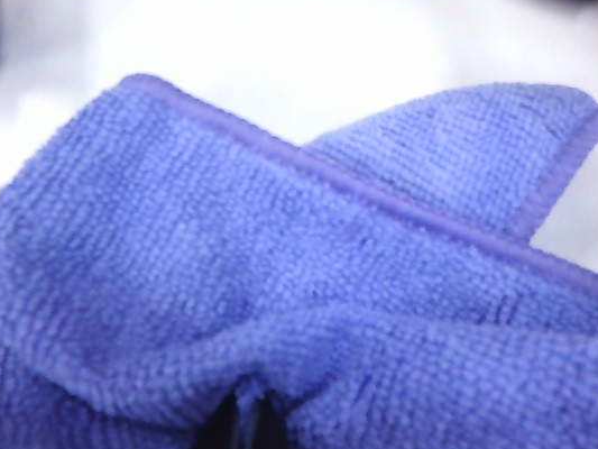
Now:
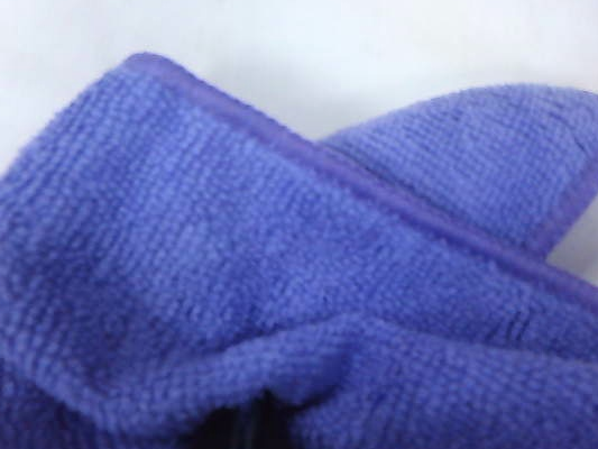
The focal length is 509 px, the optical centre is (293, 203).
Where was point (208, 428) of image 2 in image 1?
on the gripper
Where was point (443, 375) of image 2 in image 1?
moved
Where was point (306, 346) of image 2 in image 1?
moved
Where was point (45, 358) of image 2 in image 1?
moved
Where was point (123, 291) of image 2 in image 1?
moved
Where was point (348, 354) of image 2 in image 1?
moved
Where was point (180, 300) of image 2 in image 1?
moved
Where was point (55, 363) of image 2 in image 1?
moved
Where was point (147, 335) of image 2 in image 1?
moved
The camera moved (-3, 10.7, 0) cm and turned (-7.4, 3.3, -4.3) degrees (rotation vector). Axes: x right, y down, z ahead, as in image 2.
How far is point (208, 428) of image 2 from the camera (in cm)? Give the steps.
Match in image 1: it moves with the camera, so can't triangulate
Depth by eye ~ 8.6 cm
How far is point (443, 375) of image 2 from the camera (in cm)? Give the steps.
Match in image 1: it moved, so can't triangulate
Depth by eye ~ 9.2 cm
